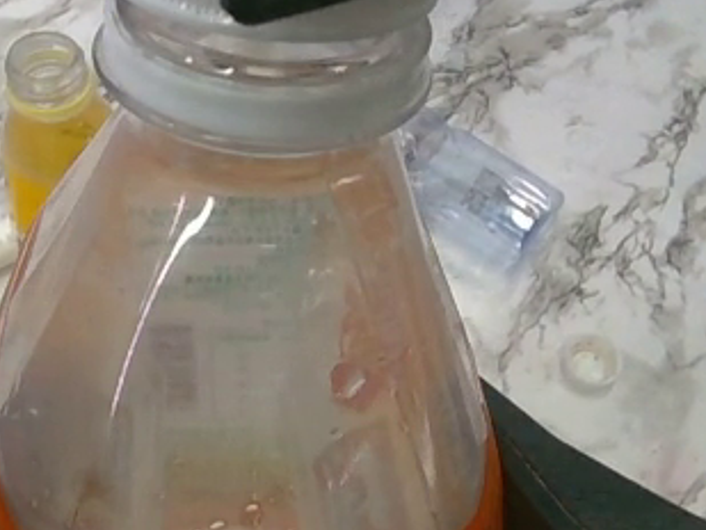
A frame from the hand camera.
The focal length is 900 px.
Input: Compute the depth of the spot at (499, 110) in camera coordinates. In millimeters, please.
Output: 597 millimeters
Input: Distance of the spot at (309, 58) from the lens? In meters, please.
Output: 0.071 meters
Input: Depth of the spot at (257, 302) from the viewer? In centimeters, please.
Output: 8.0 centimeters
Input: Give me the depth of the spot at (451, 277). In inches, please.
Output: 20.7 inches
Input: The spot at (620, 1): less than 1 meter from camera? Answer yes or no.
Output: yes
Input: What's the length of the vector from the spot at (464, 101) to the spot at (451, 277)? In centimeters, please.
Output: 13.6 centimeters
